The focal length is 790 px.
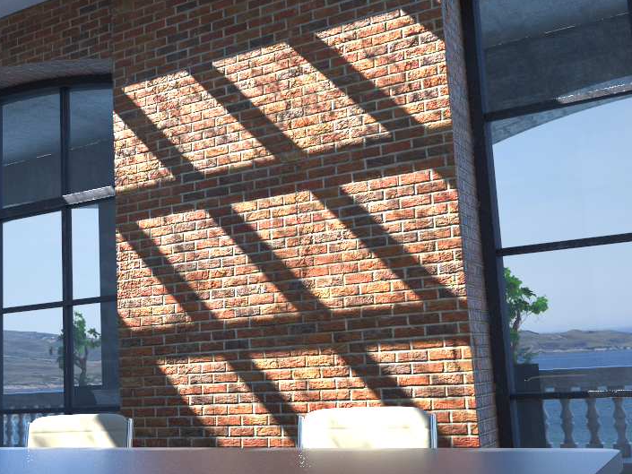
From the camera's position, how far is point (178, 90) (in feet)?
17.6

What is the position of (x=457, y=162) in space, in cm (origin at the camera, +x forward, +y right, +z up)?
(445, 78, 41)

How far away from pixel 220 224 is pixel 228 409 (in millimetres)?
1169

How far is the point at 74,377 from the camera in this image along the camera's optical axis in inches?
241

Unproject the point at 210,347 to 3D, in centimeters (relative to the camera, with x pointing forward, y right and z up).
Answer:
(499, -67, -70)

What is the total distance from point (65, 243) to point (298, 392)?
8.64ft

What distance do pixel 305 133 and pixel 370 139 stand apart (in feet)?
1.44

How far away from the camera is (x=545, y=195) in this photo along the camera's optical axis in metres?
4.63

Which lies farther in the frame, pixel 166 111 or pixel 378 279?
pixel 166 111

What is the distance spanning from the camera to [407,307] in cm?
442

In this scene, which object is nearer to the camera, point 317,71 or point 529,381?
point 529,381

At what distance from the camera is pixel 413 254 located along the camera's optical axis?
14.6ft

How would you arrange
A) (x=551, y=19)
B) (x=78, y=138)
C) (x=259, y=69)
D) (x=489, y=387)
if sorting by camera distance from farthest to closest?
(x=78, y=138) → (x=259, y=69) → (x=551, y=19) → (x=489, y=387)

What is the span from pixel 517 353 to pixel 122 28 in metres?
3.50

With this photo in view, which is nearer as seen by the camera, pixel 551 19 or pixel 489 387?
pixel 489 387

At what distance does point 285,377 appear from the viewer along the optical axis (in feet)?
15.5

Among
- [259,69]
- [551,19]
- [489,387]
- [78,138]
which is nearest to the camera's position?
[489,387]

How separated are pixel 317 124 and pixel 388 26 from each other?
70 centimetres

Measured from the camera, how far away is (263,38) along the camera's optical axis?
5.08m

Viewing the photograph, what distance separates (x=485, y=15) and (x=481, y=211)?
1.22 meters

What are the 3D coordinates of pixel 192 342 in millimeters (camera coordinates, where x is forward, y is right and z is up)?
(5061, -795, -680)

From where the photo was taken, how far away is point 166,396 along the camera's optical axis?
5103 mm

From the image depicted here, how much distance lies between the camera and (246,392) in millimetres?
4834
